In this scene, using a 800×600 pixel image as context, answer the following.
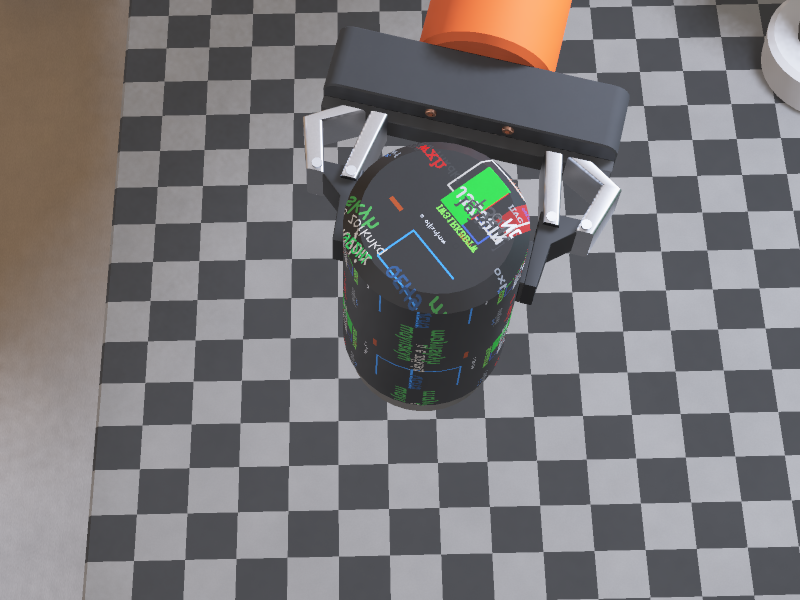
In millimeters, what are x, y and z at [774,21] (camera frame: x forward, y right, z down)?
(1232, 259, -193)

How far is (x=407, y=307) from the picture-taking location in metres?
0.68

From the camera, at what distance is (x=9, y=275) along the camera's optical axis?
2.16 meters

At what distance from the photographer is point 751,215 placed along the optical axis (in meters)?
1.19

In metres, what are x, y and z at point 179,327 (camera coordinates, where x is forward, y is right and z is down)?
(1.143, -0.141, 0.018)

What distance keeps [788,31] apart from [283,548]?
0.50 m

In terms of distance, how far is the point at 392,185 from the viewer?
69.4 centimetres

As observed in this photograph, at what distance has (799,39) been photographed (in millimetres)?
1220

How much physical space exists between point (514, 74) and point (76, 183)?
1.53 m

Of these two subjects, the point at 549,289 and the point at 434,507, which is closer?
the point at 434,507

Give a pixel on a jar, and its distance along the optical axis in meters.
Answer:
(431, 272), 0.682 meters

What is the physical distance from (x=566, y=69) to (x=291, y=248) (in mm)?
242

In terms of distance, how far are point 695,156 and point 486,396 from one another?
0.779 ft

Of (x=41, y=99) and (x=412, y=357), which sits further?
(x=41, y=99)

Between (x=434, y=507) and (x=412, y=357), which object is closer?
(x=412, y=357)

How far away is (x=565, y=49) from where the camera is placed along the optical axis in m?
1.26

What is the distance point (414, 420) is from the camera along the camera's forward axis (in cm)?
110.6

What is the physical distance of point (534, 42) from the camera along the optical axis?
772 mm
